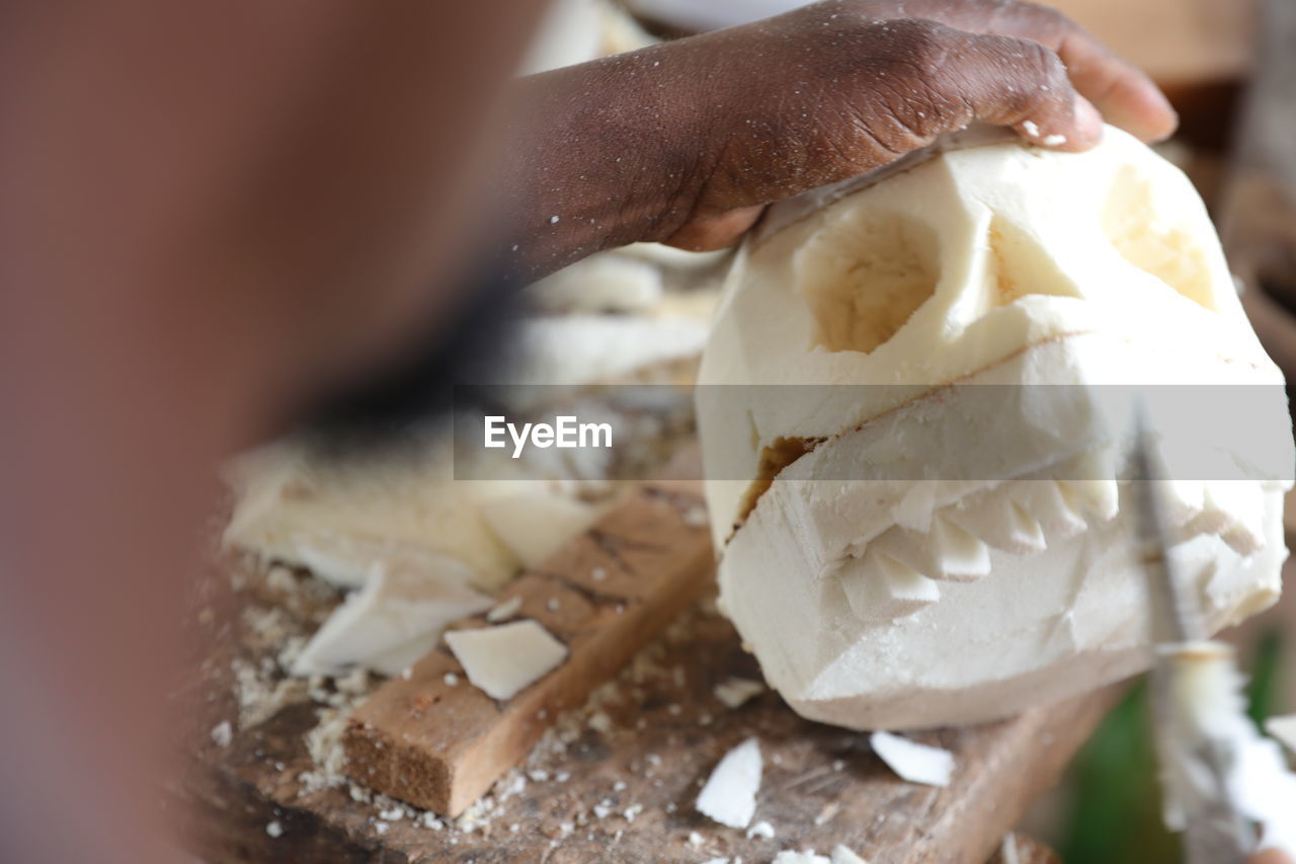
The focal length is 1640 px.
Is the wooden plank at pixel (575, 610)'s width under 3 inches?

yes

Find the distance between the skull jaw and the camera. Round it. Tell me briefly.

20 inches or so.

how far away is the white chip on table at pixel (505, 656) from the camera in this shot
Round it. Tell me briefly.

Approximately 22 inches.

